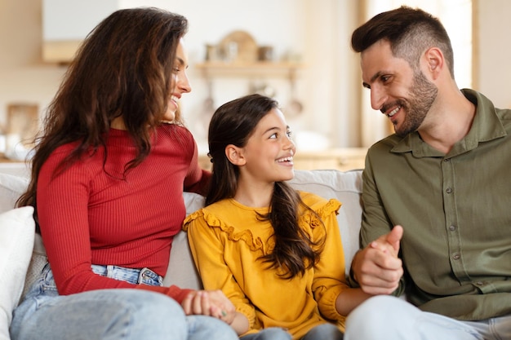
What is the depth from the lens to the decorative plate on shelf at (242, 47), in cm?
544.1
